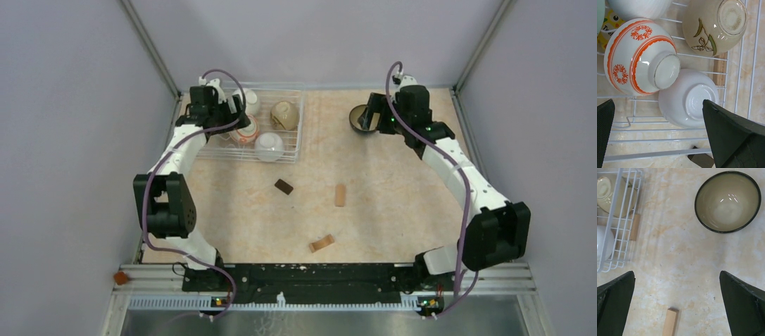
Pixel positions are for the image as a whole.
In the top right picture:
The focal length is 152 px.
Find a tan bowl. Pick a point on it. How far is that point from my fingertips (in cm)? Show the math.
Where the fingertips would meet: pixel (658, 103), depth: about 14.9 cm
Tan bowl: pixel (714, 26), depth: about 23.7 cm
Forward = object depth - fingertip depth = 23.7 - 14.9 = 8.8 cm
Right of the fingertips: about 8.8 cm
Down from the fingertips: about -11.0 cm
Distance = sqrt(forward^2 + right^2 + down^2) = sqrt(8.8^2 + 8.8^2 + (-11.0)^2) = 16.6 cm
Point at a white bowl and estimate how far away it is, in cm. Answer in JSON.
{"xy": [688, 98], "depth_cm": 23.3}
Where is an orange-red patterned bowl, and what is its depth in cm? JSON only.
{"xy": [639, 57], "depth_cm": 17.5}
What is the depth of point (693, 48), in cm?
28.5
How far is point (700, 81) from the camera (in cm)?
24.5
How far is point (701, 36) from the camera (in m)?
0.254
